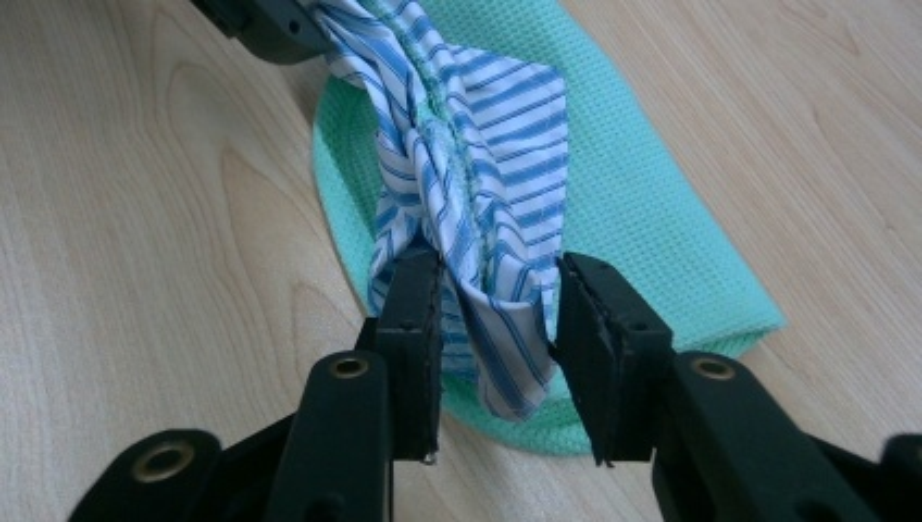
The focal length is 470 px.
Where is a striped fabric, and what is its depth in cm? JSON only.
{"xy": [440, 79], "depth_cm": 13.2}
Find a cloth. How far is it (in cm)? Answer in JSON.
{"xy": [642, 225], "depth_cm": 15.8}
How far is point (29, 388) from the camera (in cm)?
13.0
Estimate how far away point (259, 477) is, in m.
0.061
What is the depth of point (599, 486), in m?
0.138
